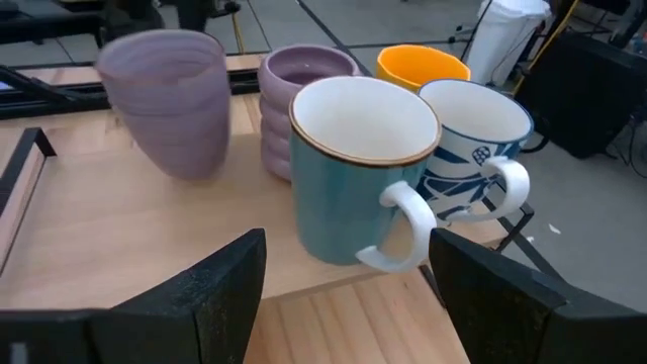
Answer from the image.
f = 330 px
Can you tell me whether the ribbed purple mug near <160, 66> or the blue mug near <365, 135> is closer to the camera?
=> The blue mug
Measured side to side, is the ribbed purple mug near <160, 66> larger than 10 centimeters?
=> Nope
Determine the length of the ribbed purple mug near <160, 66>.
=> Around 11.7 centimeters
Depth to the white patterned mug near <486, 121>, please.
=> Around 26.5 centimeters
Edge to edge, how wide is the blue mug near <365, 135>?
=> Around 8.2 centimeters
The length of the blue mug near <365, 135> is what?
=> Around 13.7 centimeters
